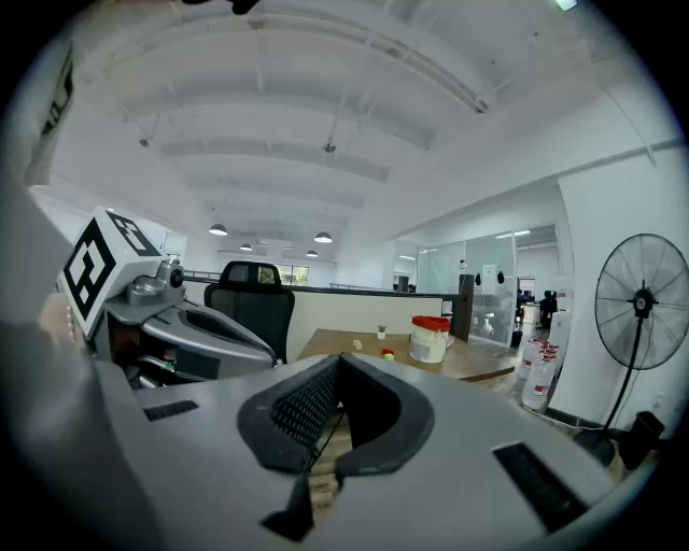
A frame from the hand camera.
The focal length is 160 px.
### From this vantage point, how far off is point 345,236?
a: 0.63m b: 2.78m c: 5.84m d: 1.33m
c: 5.84m

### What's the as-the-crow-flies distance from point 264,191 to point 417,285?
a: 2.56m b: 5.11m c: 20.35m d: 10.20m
b: 5.11m

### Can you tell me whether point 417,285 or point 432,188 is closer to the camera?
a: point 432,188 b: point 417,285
a: point 432,188

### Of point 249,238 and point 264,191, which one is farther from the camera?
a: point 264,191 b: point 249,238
b: point 249,238

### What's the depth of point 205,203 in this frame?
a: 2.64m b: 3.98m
b: 3.98m

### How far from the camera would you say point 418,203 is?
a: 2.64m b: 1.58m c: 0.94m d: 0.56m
a: 2.64m

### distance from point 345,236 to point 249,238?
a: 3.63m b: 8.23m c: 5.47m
a: 3.63m

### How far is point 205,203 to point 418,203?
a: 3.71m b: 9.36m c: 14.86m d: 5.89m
d: 5.89m

